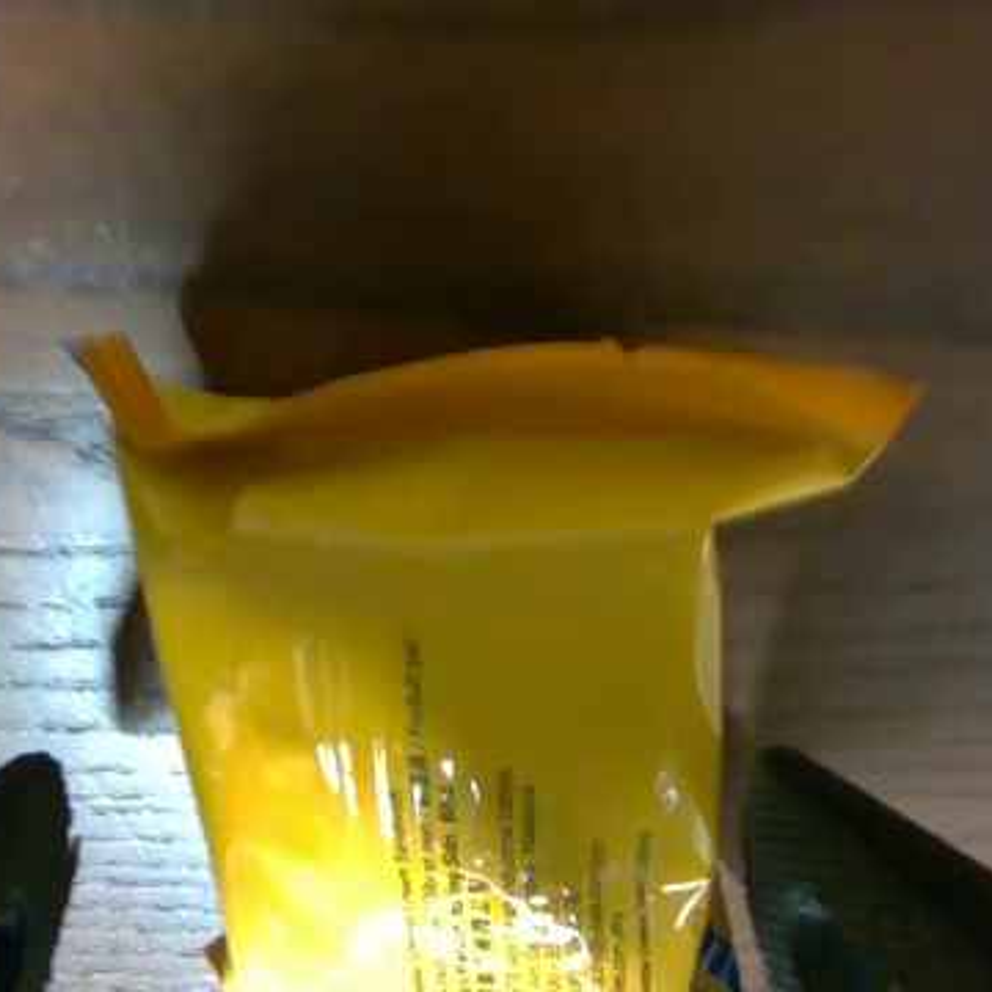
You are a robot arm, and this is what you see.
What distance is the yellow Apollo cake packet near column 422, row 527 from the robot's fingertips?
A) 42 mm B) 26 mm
A) 42 mm
